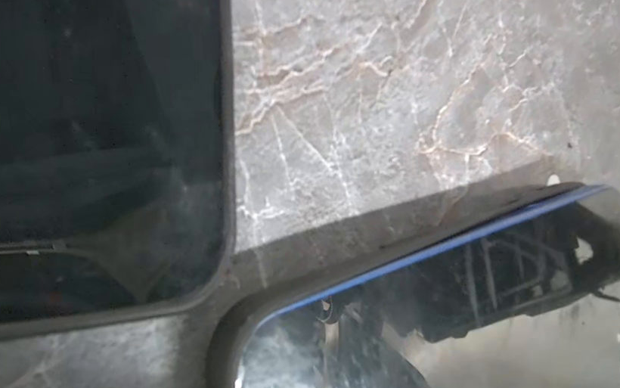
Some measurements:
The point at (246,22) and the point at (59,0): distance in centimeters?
4.1cm
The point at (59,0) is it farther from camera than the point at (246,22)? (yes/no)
no
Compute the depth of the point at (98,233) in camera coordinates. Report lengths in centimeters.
7.7cm
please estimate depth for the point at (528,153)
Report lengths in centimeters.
17.2cm
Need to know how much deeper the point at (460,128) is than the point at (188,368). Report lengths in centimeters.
5.6cm
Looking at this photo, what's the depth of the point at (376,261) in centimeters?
11.5cm
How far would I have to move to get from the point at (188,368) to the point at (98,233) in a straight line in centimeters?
3.3cm
